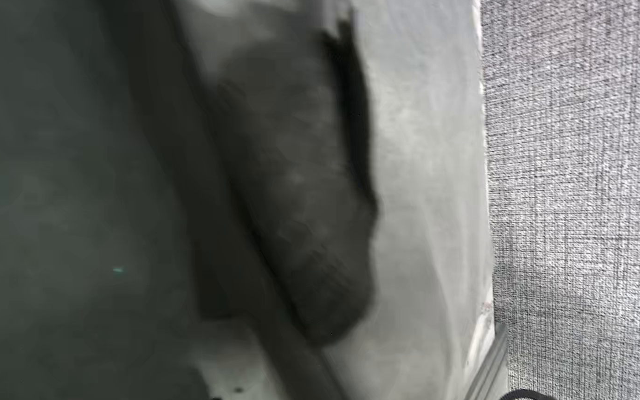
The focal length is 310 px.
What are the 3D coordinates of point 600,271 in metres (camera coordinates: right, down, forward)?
(0.437, 0.103, 0.414)

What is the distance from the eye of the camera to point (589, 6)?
39.9cm

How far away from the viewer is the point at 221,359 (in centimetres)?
10.7

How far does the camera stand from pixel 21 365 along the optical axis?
0.075m

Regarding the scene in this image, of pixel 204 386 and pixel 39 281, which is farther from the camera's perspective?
pixel 204 386

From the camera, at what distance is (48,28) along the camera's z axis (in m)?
0.082

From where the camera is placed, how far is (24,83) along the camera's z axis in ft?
0.259

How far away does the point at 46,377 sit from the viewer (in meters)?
0.078

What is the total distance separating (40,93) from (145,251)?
0.038m

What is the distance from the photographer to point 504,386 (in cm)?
50.5

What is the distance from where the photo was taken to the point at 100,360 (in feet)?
0.280

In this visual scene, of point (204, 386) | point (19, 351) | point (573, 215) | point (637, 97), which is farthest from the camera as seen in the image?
point (573, 215)

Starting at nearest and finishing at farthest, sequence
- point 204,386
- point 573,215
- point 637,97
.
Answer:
point 204,386 → point 637,97 → point 573,215

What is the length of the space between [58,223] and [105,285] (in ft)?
0.054

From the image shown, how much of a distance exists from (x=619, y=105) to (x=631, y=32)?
0.084 m

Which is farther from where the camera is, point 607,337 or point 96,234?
point 607,337

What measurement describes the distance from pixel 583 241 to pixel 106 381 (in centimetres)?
57.9

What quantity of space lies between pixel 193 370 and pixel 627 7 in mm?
590

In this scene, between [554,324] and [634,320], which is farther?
[554,324]

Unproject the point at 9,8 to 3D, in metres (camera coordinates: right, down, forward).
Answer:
(-0.061, -0.035, 0.079)

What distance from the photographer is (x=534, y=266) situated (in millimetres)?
479

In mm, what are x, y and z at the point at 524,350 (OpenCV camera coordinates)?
(381, 262, 505)

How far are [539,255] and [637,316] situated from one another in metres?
0.156
